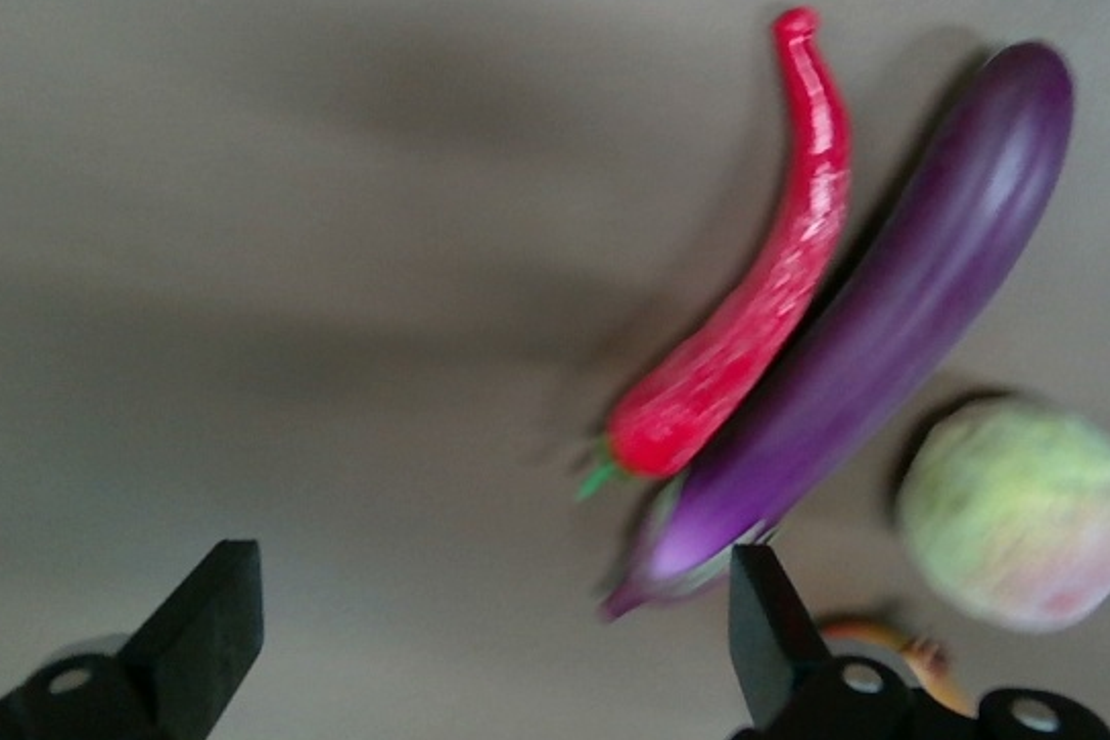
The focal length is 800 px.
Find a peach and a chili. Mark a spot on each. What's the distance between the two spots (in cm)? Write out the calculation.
Peach: at (1027, 512), depth ≈ 26.4 cm
Chili: at (747, 293), depth ≈ 26.3 cm
Offset across the image ≈ 12.0 cm
Depth offset = 26.4 - 26.3 = 0.1 cm
Straight-line distance = √(offset across the image² + depth offset²) = √(12.0² + 0.1²) = 12.0 cm
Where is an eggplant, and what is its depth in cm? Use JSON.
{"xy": [871, 334], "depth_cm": 24.8}
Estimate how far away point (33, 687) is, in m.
0.102
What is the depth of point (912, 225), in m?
0.242
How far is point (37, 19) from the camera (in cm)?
22.0
